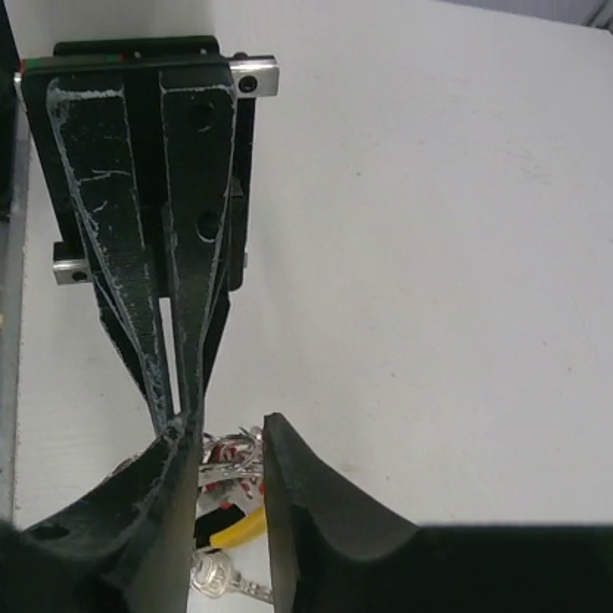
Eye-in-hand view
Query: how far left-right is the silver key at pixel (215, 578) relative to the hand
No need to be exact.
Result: left by 1 cm
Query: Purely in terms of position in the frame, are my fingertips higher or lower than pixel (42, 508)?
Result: higher
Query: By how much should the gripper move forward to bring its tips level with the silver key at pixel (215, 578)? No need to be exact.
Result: 3 cm
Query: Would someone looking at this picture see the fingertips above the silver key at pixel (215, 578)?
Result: yes
